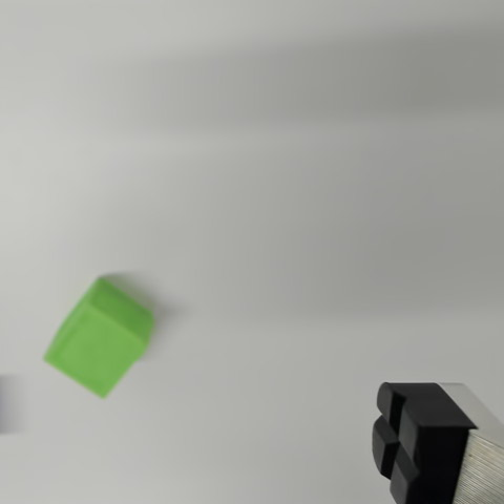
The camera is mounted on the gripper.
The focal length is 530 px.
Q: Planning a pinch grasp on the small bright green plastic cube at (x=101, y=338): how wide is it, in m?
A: 0.057
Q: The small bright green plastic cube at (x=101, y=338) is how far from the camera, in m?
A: 0.371
